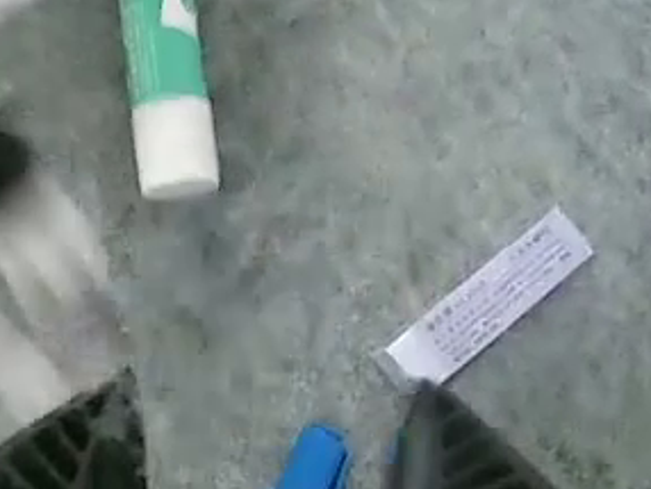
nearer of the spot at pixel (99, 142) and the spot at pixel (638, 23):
the spot at pixel (99, 142)
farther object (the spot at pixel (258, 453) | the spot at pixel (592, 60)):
the spot at pixel (592, 60)
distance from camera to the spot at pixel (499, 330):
27 cm
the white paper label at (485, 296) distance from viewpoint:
27 cm
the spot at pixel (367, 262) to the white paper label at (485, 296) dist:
3 cm
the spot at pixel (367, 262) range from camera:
27 cm
